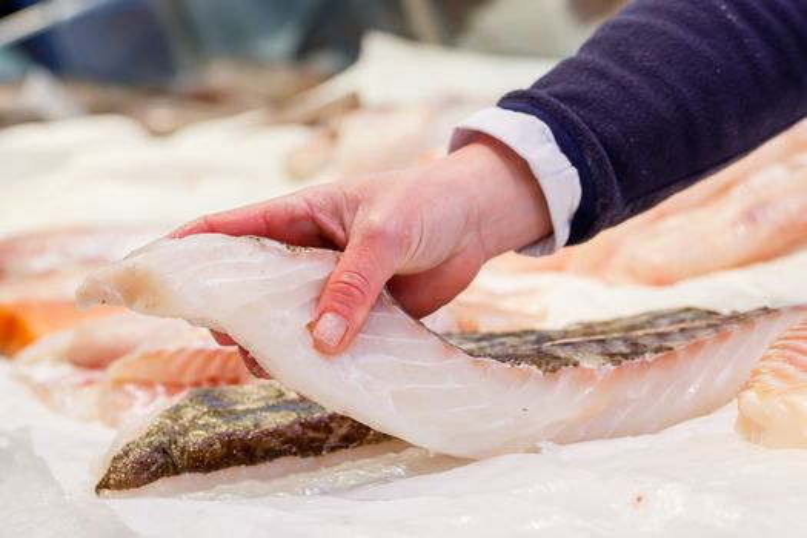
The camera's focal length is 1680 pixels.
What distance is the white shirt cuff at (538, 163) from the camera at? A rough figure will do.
Approx. 857 mm.
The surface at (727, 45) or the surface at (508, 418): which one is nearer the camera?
The surface at (508, 418).
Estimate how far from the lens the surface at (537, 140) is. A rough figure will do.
Approx. 861 mm.
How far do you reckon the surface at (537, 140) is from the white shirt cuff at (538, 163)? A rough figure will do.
Approx. 13 mm.
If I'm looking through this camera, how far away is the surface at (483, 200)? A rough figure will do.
Approx. 844 mm.
